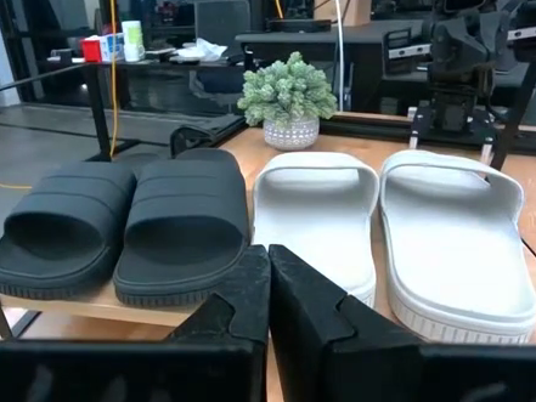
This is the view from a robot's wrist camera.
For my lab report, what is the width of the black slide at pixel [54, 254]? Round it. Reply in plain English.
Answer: 0.08 m, roughly.
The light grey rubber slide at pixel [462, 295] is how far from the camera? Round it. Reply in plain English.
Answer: About 0.23 m from the camera.
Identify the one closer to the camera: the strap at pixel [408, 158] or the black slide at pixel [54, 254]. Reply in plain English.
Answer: The black slide, it seems.
